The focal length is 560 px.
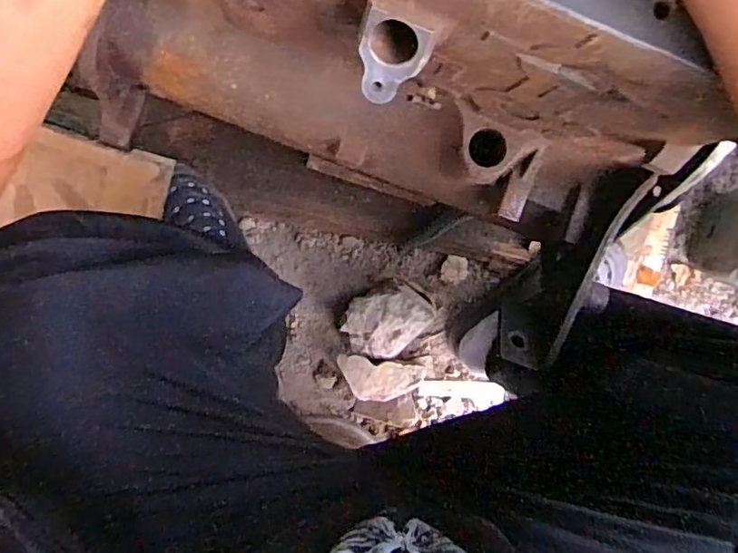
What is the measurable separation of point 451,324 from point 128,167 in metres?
0.452

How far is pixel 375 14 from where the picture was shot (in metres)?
0.302

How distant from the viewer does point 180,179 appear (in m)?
0.641

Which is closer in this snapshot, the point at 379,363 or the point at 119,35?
the point at 119,35

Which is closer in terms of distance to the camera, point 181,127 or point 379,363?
point 181,127

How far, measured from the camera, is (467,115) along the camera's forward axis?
45.7 centimetres

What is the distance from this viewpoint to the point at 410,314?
73.5cm

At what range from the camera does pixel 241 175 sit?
0.695 m

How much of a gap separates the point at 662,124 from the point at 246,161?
0.485 metres

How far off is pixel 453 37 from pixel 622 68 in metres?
0.096

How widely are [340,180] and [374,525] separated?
1.470ft

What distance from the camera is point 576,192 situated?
1.665ft

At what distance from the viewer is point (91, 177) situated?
597 mm

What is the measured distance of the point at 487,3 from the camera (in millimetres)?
266

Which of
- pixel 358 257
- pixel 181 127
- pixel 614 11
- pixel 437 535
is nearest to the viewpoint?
pixel 614 11

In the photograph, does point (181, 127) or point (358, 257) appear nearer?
point (181, 127)

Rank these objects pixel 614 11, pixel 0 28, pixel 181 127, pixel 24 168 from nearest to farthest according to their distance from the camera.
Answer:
pixel 0 28
pixel 614 11
pixel 24 168
pixel 181 127

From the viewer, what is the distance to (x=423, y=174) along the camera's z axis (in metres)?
0.541

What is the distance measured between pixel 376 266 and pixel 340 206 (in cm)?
9.7

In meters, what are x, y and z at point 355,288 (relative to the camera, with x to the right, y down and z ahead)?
(-0.018, 0.017, 0.753)

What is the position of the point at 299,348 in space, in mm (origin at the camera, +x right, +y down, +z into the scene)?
(-95, 98, 758)

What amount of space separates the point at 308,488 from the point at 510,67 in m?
0.346

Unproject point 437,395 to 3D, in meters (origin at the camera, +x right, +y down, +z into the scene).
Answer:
(0.098, 0.169, 0.788)
